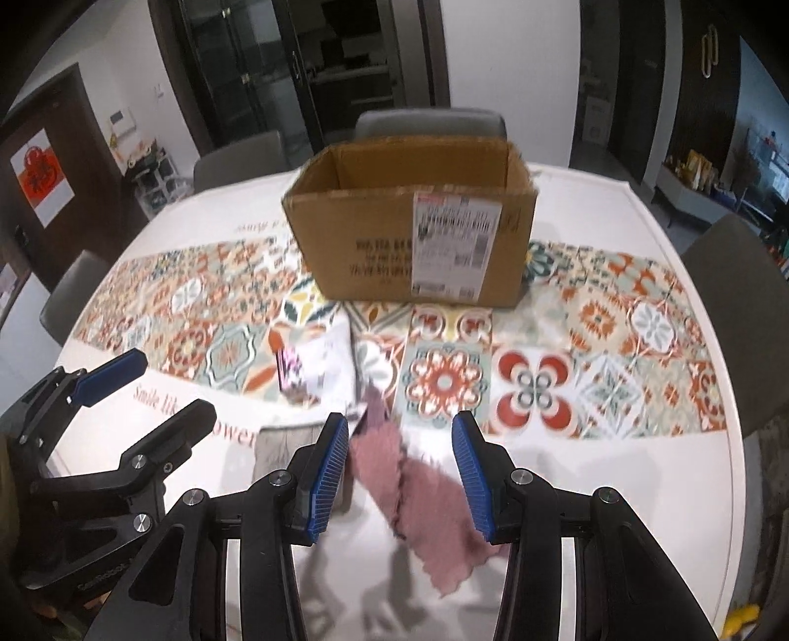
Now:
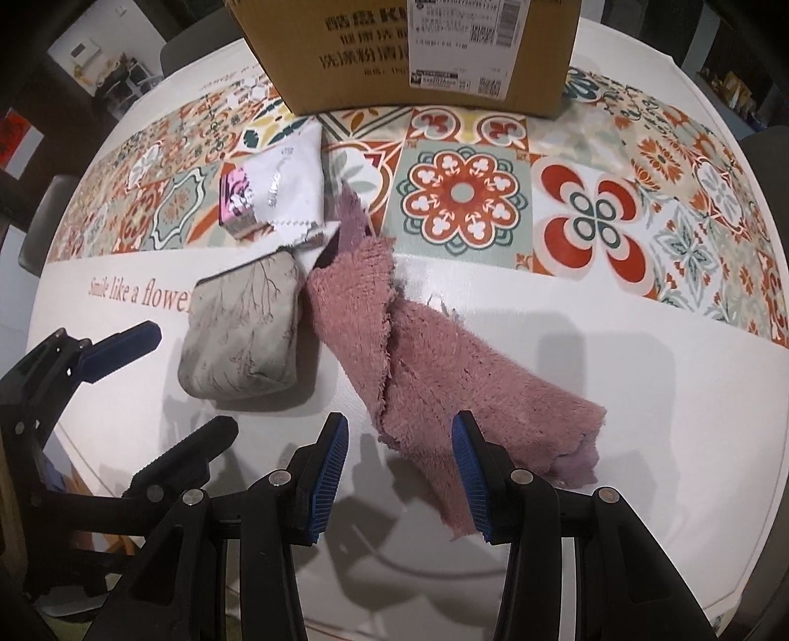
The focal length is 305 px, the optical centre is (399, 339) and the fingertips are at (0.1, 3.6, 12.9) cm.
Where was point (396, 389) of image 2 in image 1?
[404, 507]
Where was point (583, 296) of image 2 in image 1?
[522, 446]
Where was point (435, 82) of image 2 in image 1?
[429, 290]
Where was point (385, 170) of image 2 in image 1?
[394, 363]
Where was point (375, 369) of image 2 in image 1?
[391, 496]
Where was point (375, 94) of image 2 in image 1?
[386, 295]
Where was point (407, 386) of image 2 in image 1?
[410, 506]
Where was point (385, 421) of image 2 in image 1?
[397, 525]
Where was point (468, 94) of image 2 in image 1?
[452, 299]
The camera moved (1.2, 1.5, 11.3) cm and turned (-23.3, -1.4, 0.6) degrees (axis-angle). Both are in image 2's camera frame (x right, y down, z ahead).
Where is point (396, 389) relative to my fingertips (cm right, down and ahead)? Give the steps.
Same point in image 1: (404, 507)
Lens distortion: too large to triangulate
Estimated depth ≈ 14.1 cm
Right of the camera = (x - centre x) · depth / focal length = (396 - 399) · 14.1 / 305 = -0.1 cm
Down from the camera = (y - centre y) · depth / focal length = (389 - 339) · 14.1 / 305 = 2.3 cm
Offset = (right, down, depth) - fingertips = (-0.1, 2.3, 14.1) - (0.1, 3.6, 12.9) = (-0.2, -1.3, 1.2) cm
Between the fingers? maybe
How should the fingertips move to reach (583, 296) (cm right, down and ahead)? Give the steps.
Same point in image 1: (522, 446)
Lens distortion: too large to triangulate
Estimated depth ≈ 15.1 cm
Right of the camera ≈ 10.6 cm
Down from the camera ≈ -2.5 cm
Offset = (right, down, depth) - fingertips = (10.6, -2.5, 15.1) - (0.1, 3.6, 12.9) = (10.5, -6.1, 2.2) cm
Between the fingers? no
